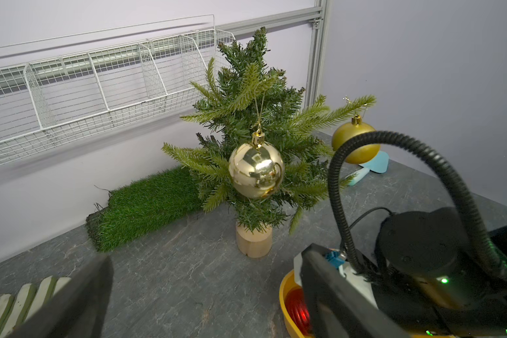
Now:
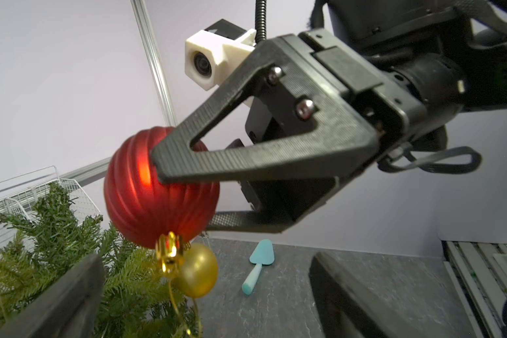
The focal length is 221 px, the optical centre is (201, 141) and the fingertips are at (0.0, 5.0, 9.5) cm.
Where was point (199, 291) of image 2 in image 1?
[357, 159]
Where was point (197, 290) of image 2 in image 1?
[356, 158]
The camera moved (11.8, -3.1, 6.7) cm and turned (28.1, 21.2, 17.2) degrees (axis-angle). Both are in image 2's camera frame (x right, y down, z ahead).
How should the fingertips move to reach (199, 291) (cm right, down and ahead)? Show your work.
In image 1: (357, 159)
Lens distortion: small
Without the rotation = (357, 159) rotated by (-28.1, -21.2, -17.2) degrees = (280, 231)
Parallax in x = 280 - 199 = 81 px
Pixels from centre = 280 - 201 = 79 px
Depth = (focal length * move right - pixels from centre * move ahead) / parallax = (221 * 11.8 - 79 * 6.7) / 81 = (2607.8 - 529.3) / 81 = 2078.5 / 81 = 25.7 cm
Right of the camera: about -0.3 cm
Down from the camera: about 16.5 cm
From the fingertips = (right, down, depth) - fingertips = (-0.3, 16.5, 25.7) - (0.0, 5.0, 9.5) = (-0.3, 11.5, 16.2) cm
Would closing now pinch that exact spot? no
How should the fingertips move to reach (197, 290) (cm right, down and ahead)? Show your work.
In image 1: (356, 158)
Lens distortion: small
Without the rotation = (356, 158) rotated by (-28.1, -21.2, -17.2) degrees = (279, 231)
Parallax in x = 279 - 197 = 82 px
Pixels from centre = 279 - 201 = 78 px
Depth = (focal length * move right - pixels from centre * move ahead) / parallax = (221 * 11.8 - 78 * 6.7) / 82 = (2607.8 - 522.6) / 82 = 2085.2 / 82 = 25.4 cm
Right of the camera: about -0.5 cm
Down from the camera: about 16.1 cm
From the fingertips = (right, down, depth) - fingertips = (-0.5, 16.1, 25.4) - (0.0, 5.0, 9.5) = (-0.5, 11.1, 15.9) cm
Would closing now pinch that exact spot? no
